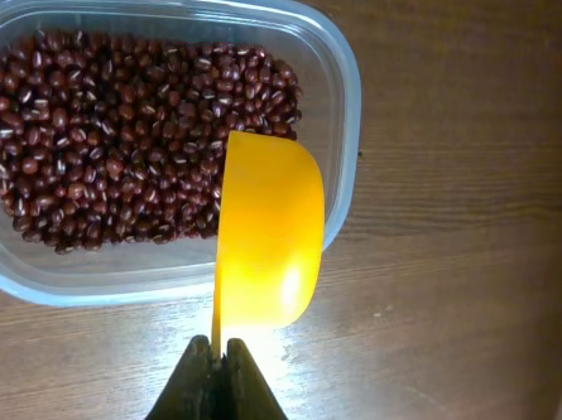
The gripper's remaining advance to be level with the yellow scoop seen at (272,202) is 22 mm.
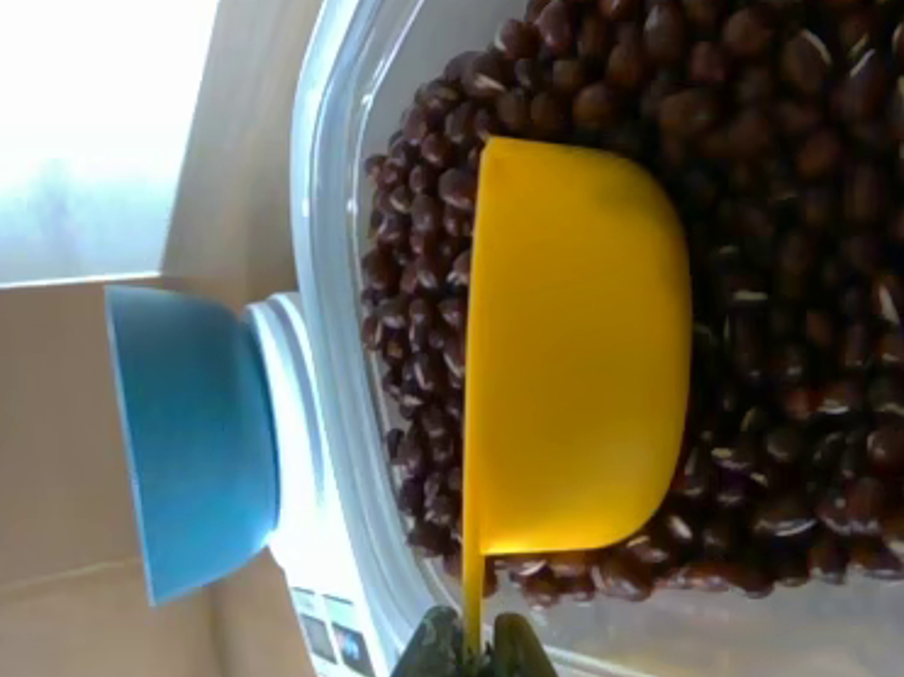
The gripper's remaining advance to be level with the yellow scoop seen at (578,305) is 23 mm.
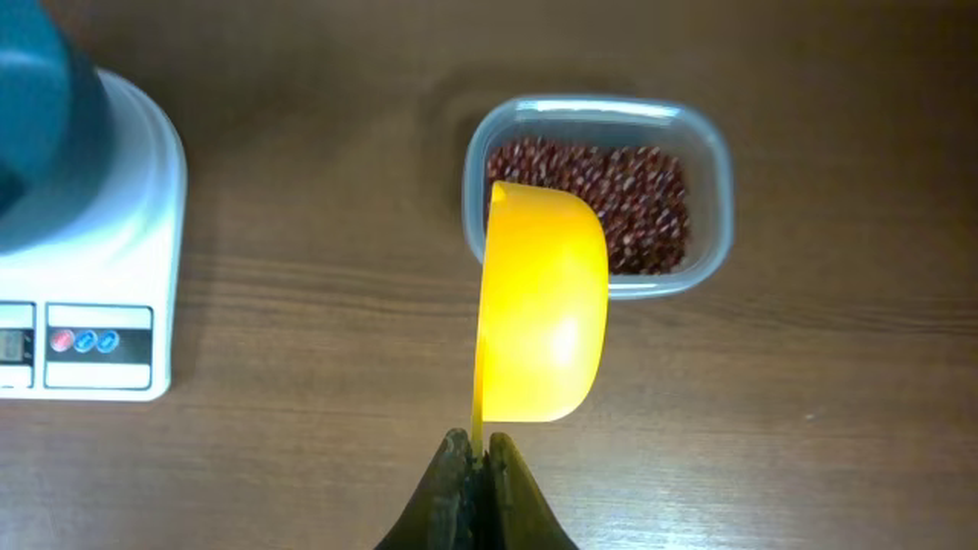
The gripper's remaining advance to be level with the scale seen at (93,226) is 221 mm.
